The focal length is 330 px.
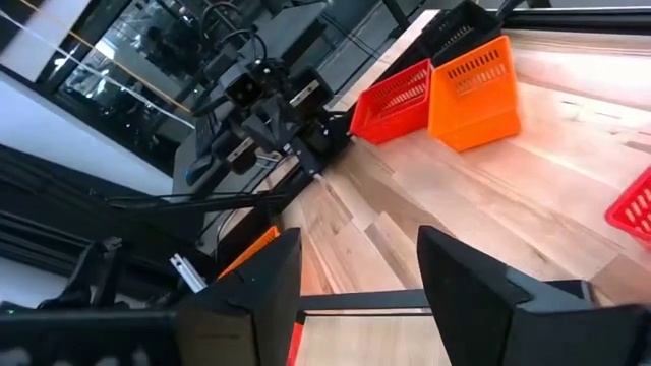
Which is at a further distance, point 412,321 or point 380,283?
point 380,283

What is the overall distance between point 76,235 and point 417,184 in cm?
275.9

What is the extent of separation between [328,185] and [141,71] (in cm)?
347.5

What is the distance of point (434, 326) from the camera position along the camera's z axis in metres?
0.198

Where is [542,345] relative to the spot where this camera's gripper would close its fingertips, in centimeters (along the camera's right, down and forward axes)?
(2.3, 0.7, -5.6)

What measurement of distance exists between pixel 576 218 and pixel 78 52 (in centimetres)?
400.3

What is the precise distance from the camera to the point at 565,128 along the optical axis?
38.5cm

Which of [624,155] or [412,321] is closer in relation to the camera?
[412,321]

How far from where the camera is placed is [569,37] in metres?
0.461

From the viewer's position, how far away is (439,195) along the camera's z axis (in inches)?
17.68

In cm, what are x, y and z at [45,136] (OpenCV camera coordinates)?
(-247.5, -40.6, 282.4)

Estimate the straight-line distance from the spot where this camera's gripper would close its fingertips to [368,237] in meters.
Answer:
0.390

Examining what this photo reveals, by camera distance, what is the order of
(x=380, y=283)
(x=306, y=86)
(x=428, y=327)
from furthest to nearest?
(x=306, y=86) > (x=380, y=283) > (x=428, y=327)

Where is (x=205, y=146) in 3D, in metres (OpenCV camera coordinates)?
(-0.433, -0.127, 1.137)

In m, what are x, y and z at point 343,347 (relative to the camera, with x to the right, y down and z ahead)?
(0.008, 0.116, 0.233)

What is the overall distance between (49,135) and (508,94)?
361.4 centimetres

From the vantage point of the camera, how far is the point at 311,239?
1.899ft

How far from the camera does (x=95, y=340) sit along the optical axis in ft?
0.117

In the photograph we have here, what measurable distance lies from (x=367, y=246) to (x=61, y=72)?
12.559ft

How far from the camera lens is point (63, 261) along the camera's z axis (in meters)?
2.431

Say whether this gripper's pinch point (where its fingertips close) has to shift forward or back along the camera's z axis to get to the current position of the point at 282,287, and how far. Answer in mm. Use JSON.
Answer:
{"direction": "back", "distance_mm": 33}

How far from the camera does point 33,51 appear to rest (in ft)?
9.672

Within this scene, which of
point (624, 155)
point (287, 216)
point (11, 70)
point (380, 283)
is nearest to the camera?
point (624, 155)

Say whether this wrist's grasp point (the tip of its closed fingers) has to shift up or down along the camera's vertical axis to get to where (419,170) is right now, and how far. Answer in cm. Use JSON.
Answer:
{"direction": "up", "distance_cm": 3.9}

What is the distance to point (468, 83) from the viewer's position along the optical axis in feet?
1.720

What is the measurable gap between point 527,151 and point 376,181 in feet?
0.745

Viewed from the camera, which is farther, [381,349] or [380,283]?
[380,283]
